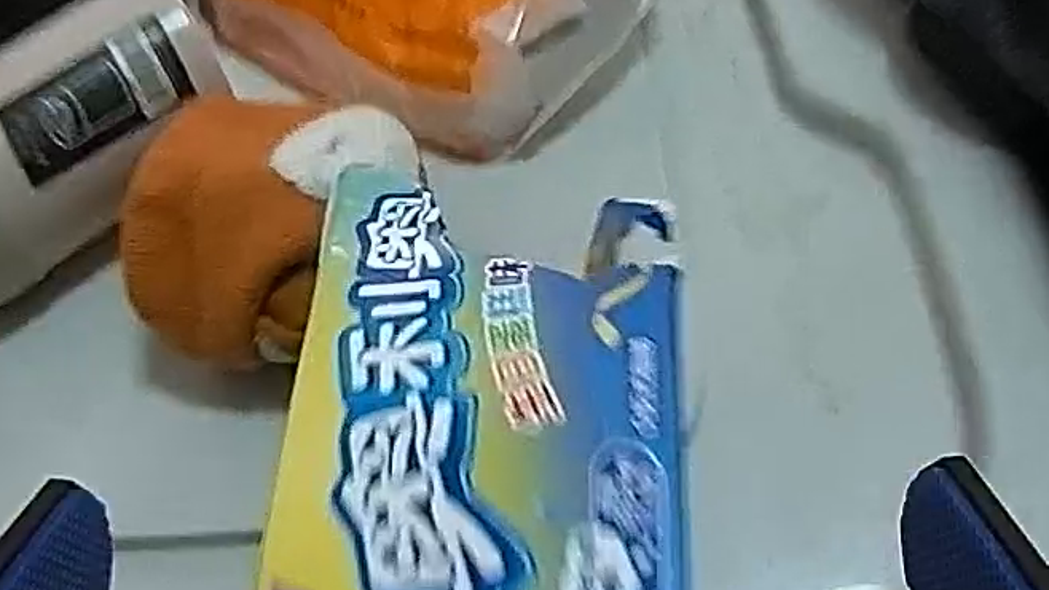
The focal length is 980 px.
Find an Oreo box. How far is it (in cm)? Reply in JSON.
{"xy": [475, 563], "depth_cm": 11.4}
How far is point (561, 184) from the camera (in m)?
0.215
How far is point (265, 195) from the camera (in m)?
0.169
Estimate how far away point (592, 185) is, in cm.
21.4
